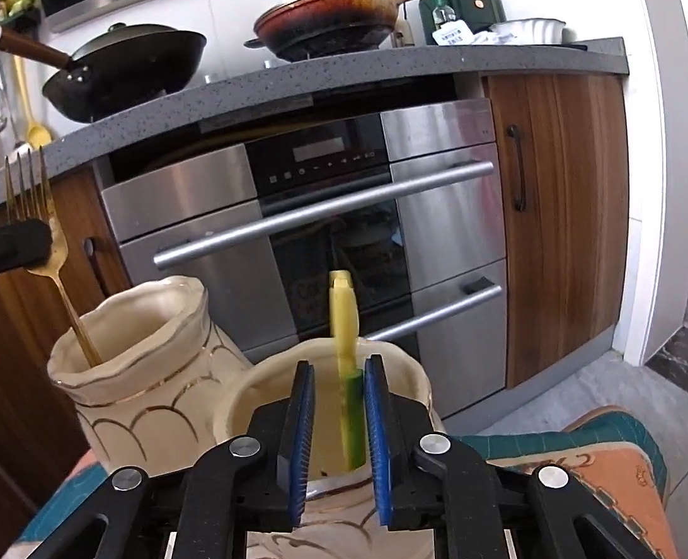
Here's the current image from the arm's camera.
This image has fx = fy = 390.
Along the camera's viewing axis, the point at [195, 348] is 0.141 m out.
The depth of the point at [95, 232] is 0.430 m.
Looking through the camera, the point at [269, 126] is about 0.523 m away.
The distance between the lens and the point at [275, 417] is 0.092 m.
